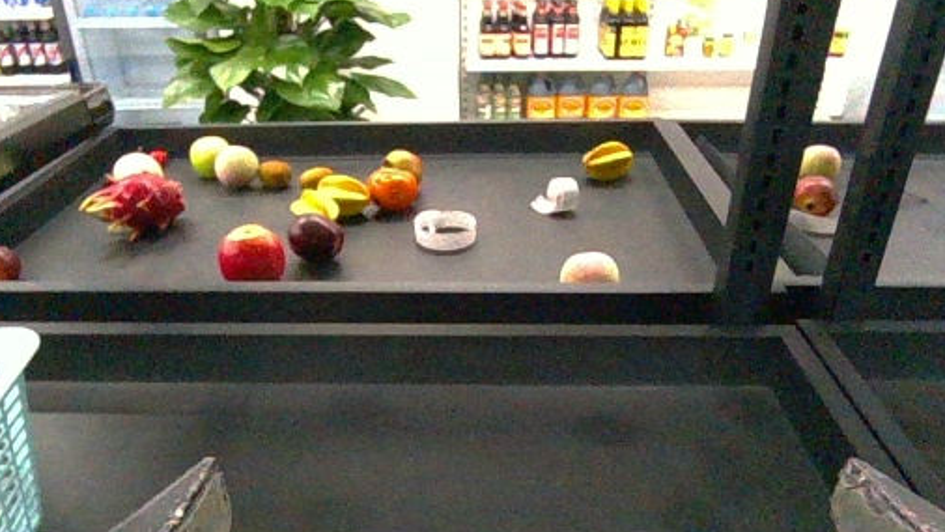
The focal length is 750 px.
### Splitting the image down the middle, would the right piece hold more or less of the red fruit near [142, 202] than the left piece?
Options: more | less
less

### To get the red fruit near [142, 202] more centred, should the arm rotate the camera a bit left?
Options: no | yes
yes

